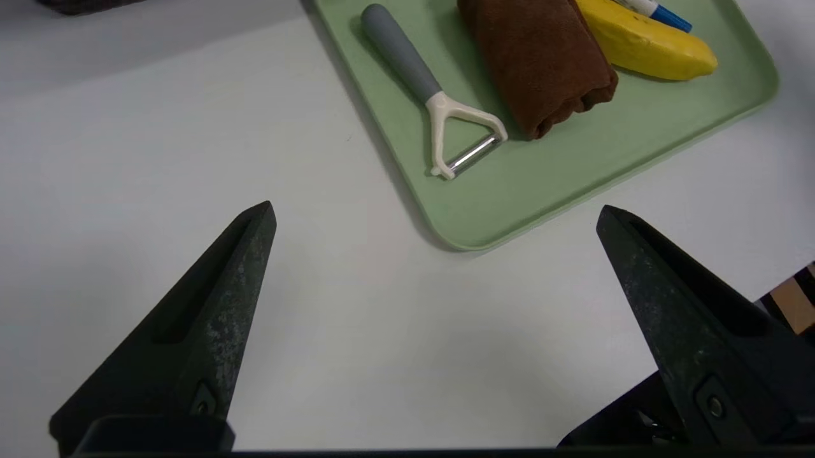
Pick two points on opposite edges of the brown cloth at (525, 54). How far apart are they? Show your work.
Real span ~ 7.5 cm
Endpoints: (490, 73), (585, 23)
Span in pixels = sqrt((585 - 490)**2 + (73 - 23)**2) = 107 px
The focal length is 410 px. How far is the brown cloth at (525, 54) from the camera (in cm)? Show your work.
Distance from the camera = focal length * real span / span in pixels = 410 * 7.5 / 107 = 28.7 cm
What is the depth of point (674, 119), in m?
0.357
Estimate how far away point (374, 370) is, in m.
0.269
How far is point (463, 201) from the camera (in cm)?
30.5
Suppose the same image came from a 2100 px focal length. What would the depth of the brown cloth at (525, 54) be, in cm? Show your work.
Distance from the camera = focal length * real span / span in pixels = 2100 * 7.5 / 107 = 147.2 cm
